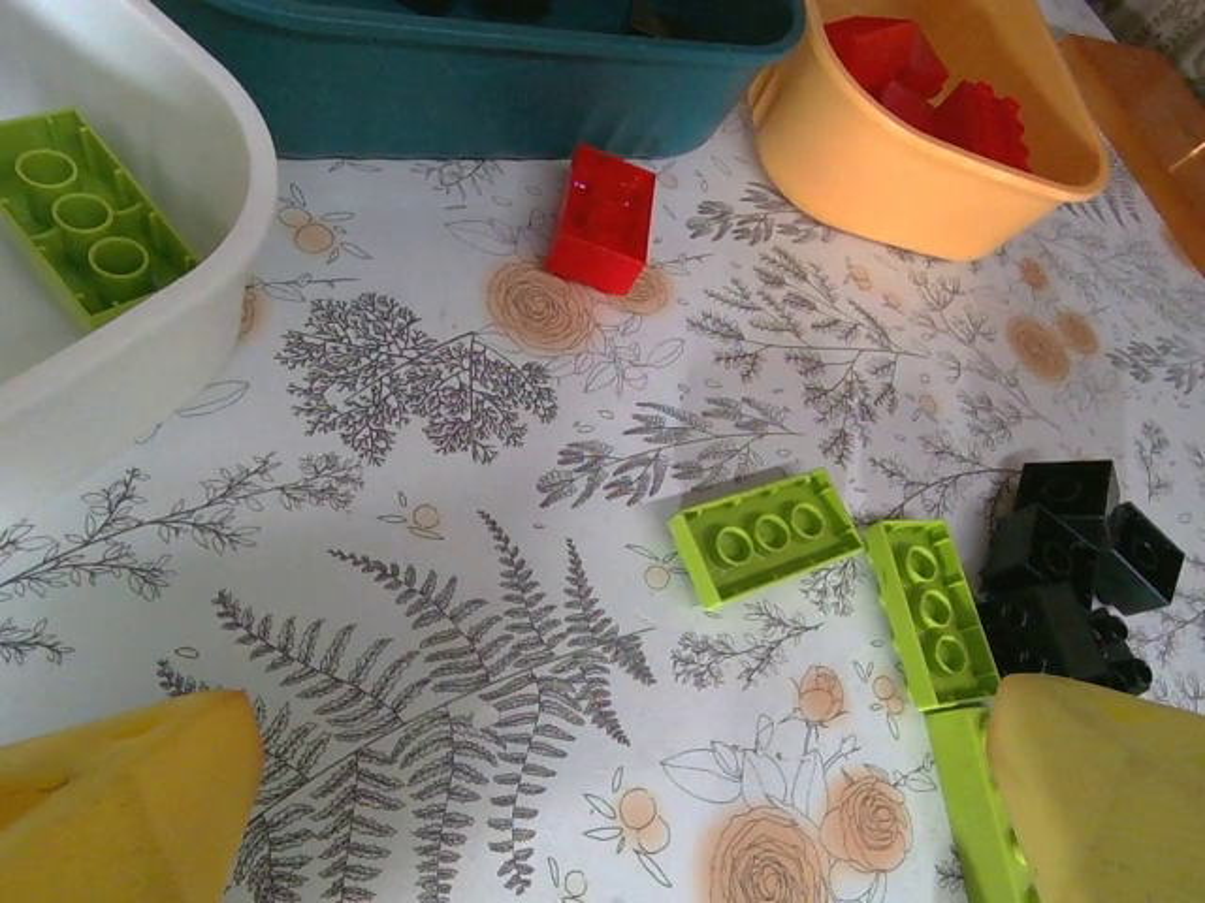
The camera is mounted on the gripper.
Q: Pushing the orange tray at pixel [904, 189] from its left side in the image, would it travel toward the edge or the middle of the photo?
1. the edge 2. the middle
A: 1
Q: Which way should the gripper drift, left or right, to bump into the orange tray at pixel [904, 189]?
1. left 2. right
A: 2
